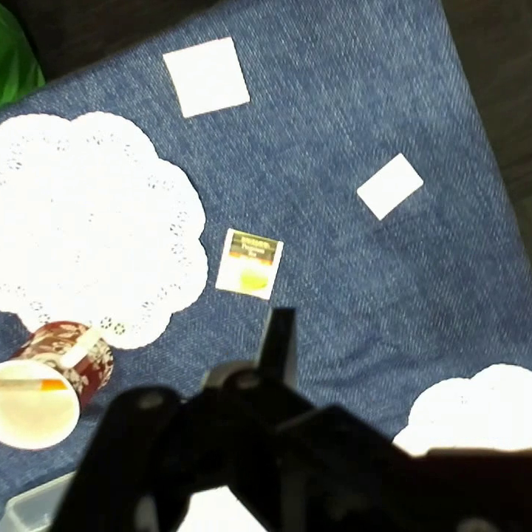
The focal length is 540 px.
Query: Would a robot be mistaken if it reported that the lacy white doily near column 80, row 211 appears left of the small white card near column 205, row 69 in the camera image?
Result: no
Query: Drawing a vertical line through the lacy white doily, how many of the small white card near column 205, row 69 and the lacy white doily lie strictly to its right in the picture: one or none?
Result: one
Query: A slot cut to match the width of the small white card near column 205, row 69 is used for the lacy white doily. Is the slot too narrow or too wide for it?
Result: too narrow
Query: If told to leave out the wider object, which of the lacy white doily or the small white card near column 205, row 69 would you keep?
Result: the small white card
